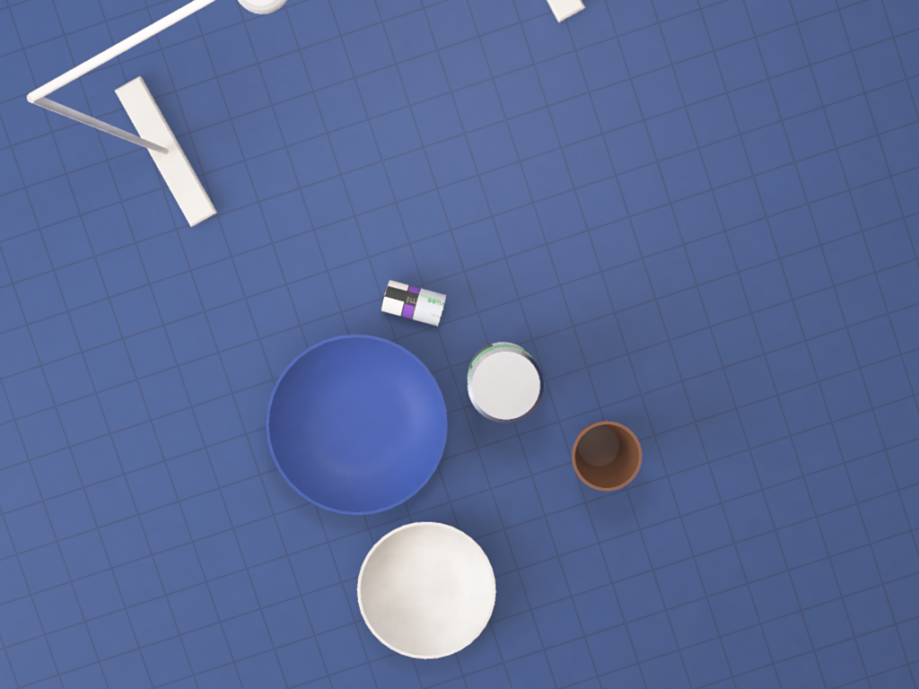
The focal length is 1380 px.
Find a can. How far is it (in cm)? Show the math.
Pixel: (504, 382)
Opposite edges: (505, 342), (505, 422)
Size in pixels = 422 - 342 = 80 px
Actual size ~ 7.7 cm
Distance from the camera = focal length * actual size / size in pixels = 1380 * 7.7 / 80 = 132.8 cm
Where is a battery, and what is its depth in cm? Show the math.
Pixel: (413, 302)
Opposite edges: (384, 295), (442, 310)
Size in pixels = sqrt((442 - 384)**2 + (310 - 295)**2) = 60 px
Actual size ~ 6.0 cm
Distance from the camera = focal length * actual size / size in pixels = 1380 * 6.0 / 60 = 138.0 cm
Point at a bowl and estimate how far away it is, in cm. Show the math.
Pixel: (356, 424)
Opposite edges: (293, 488), (420, 360)
Size in pixels = sqrt((420 - 293)**2 + (488 - 360)**2) = 180 px
Actual size ~ 18.6 cm
Distance from the camera = focal length * actual size / size in pixels = 1380 * 18.6 / 180 = 142.6 cm
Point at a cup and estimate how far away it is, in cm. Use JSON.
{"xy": [606, 456], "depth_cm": 144.7}
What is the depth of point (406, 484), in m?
1.429
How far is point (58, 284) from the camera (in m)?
1.442
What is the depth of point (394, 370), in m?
1.434
